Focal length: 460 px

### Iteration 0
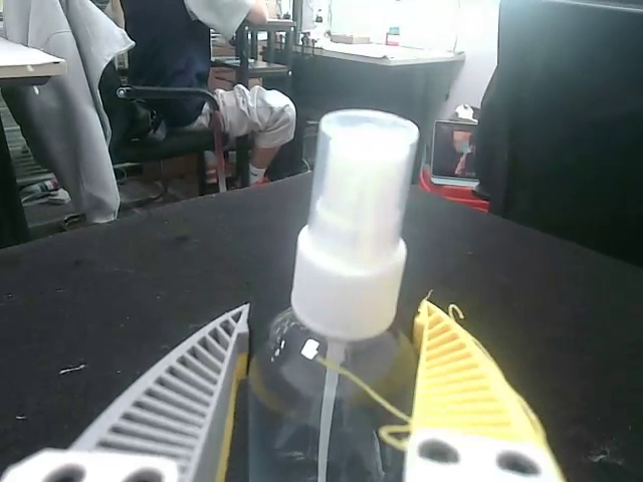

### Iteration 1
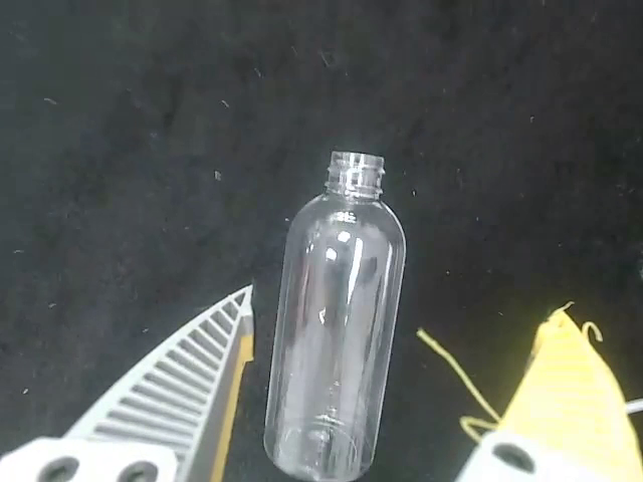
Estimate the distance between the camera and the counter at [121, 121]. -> 17.9 centimetres
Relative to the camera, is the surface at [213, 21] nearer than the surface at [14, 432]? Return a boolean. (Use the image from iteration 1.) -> true
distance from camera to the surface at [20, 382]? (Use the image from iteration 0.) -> 21.0 centimetres
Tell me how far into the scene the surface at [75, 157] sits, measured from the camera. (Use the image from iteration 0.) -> 160.7 centimetres
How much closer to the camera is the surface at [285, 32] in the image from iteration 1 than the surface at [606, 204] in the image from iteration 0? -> 35.2 centimetres
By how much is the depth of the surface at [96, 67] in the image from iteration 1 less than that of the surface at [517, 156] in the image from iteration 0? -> 44.2 centimetres
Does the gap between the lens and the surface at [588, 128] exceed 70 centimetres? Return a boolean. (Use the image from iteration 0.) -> false
